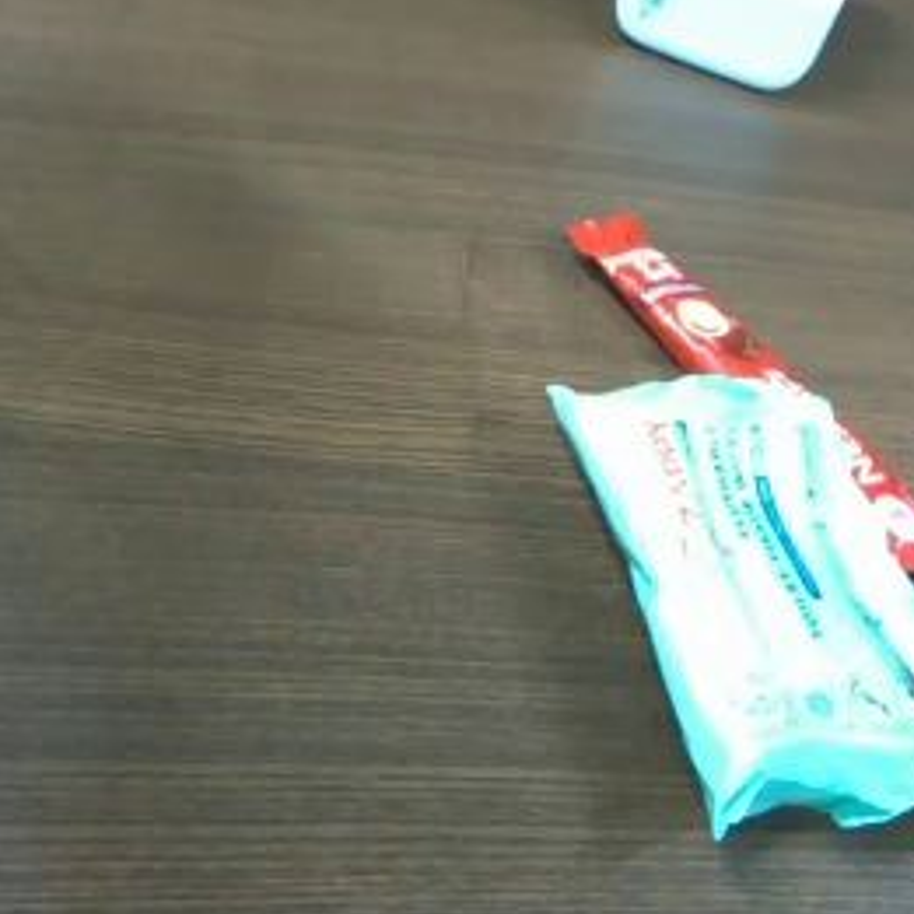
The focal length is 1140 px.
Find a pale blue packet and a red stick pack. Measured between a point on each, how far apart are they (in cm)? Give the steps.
Pale blue packet: pixel (810, 670), depth ~ 25.2 cm
Red stick pack: pixel (702, 334), depth ~ 35.2 cm
Offset in the image plane ~ 7.4 cm
Depth offset = 35.2 - 25.2 = 10.0 cm
Total distance = sqrt(offset in the image plane**2 + depth offset**2) = sqrt(7.4**2 + 10.0**2) = 12.4 cm
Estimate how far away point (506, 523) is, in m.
0.30
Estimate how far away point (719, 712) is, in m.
0.24
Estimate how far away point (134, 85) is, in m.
0.42
